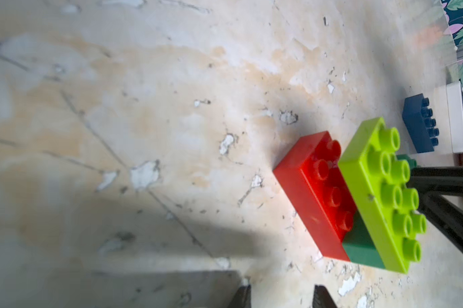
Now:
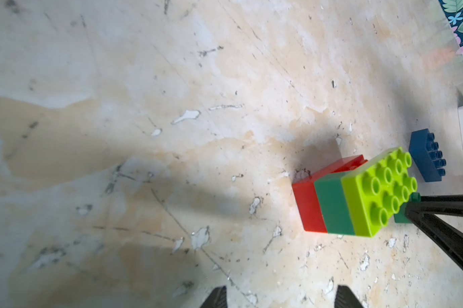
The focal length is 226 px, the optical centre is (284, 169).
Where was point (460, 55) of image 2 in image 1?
[448, 35]
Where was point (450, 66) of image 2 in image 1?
[438, 46]
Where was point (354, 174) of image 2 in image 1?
moved
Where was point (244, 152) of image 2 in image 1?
[211, 73]
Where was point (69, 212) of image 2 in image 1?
out of view
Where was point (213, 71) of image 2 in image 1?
out of view
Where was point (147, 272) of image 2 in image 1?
[53, 213]
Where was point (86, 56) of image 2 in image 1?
out of view
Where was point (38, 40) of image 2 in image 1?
out of view
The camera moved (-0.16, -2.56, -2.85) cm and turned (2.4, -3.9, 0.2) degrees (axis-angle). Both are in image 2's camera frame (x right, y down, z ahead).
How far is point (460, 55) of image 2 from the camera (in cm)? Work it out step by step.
Same point in image 1: (448, 35)
Lens distortion: small, but non-square pixels can throw off triangulation
Depth by eye: about 59.5 cm
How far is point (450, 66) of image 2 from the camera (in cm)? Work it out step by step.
Same point in image 1: (438, 46)
Lens distortion: small, but non-square pixels can throw off triangulation
Depth by eye: about 50.8 cm
